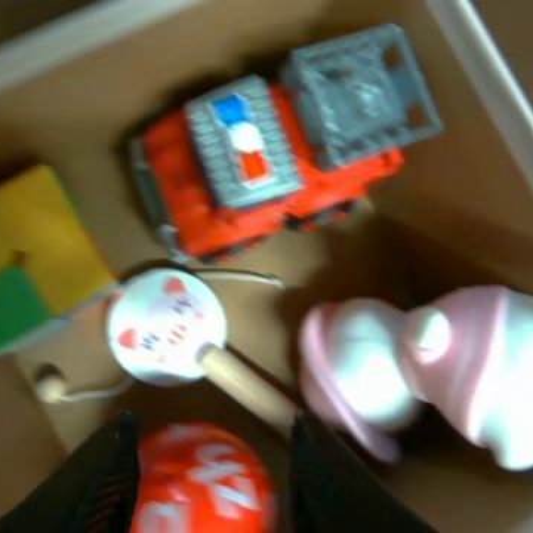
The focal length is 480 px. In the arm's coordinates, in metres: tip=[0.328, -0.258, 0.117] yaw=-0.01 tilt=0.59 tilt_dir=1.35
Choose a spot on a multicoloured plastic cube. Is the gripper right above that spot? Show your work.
Multicoloured plastic cube: pixel (19, 267)
Going straight down, the gripper lands at: (168, 382)
Error right in the picture ≈ -0.050 m
Error up in the picture ≈ 0.040 m
Picture right, in the arm's axes = (cos(yaw), sin(yaw)) = (cos(-0.01), sin(-0.01)) = (1.000, -0.010)
Picture up, in the arm's axes = (-sin(yaw), cos(yaw)) = (0.010, 1.000)
Move = error right · picture right + error up · picture up = -0.050 · (1.000, -0.010) + 0.040 · (0.010, 1.000) = (-0.050, 0.041) m
New position = tip + move = (0.328, -0.258) + (-0.050, 0.041) = (0.278, -0.217) m
Length of the move = √((-0.050)² + 0.041²) = 0.065 m
Lined up (within 0.02 m)? 0.065 ≥ 0.02, so no
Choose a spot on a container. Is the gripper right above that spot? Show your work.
Container: pixel (477, 219)
Going straight down, the gripper lands at: (168, 382)
Error right in the picture ≈ 0.103 m
Error up in the picture ≈ 0.060 m
Picture right, in the arm's axes = (cos(yaw), sin(yaw)) = (cos(-0.01), sin(-0.01)) = (1.000, -0.010)
Picture up, in the arm's axes = (-sin(yaw), cos(yaw)) = (0.010, 1.000)
Move = error right · picture right + error up · picture up = 0.103 · (1.000, -0.010) + 0.060 · (0.010, 1.000) = (0.104, 0.059) m
New position = tip + move = (0.328, -0.258) + (0.104, 0.059) = (0.432, -0.199) m
Length of the move = √(0.104² + 0.059²) = 0.120 m
Lined up (within 0.02 m)? 0.120 ≥ 0.02, so no
